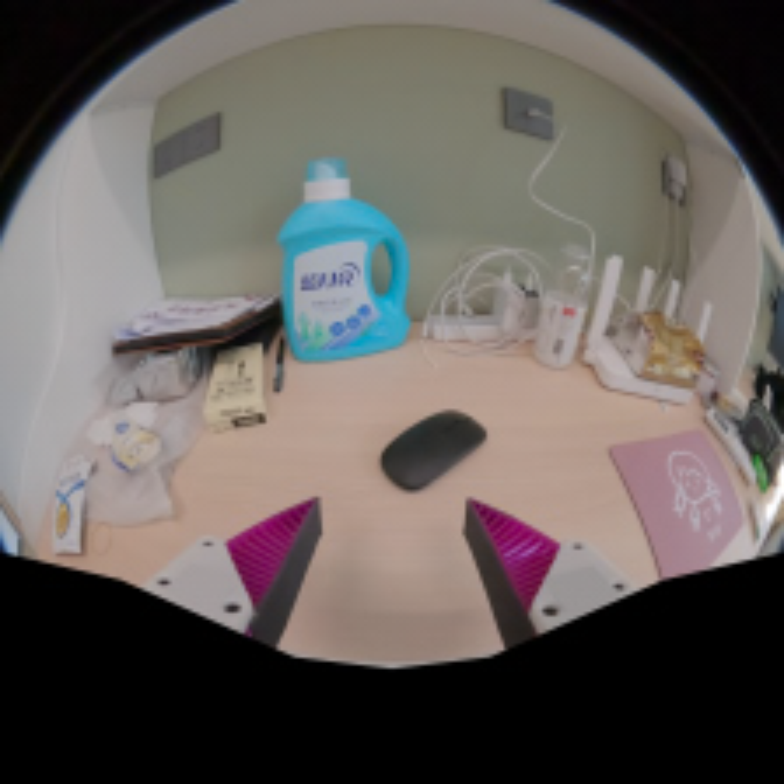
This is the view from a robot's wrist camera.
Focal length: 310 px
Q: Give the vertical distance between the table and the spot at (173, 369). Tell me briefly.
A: Relative to the table, the height of the spot at (173, 369) is 0.052 metres.
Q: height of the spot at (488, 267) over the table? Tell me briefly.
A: Relative to the table, the height of the spot at (488, 267) is 0.109 metres.
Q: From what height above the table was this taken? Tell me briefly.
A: The lens's height over the table is 0.227 metres.
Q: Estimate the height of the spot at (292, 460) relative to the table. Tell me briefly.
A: Relative to the table, the height of the spot at (292, 460) is 0.000 metres.
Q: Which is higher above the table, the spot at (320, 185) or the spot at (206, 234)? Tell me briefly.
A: Of the spot at (320, 185) and the spot at (206, 234), the spot at (320, 185) is higher.
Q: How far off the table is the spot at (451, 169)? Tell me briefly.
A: The spot at (451, 169) is 0.271 metres above the table.
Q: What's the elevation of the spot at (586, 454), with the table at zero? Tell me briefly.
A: The spot at (586, 454) is 0.000 metres above the table.
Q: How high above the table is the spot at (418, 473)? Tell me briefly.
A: The spot at (418, 473) is 0.016 metres above the table.
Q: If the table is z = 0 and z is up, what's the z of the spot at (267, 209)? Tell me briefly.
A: Measured up from the table, the spot at (267, 209) is at 0.218 metres.
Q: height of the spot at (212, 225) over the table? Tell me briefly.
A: The spot at (212, 225) is 0.214 metres above the table.
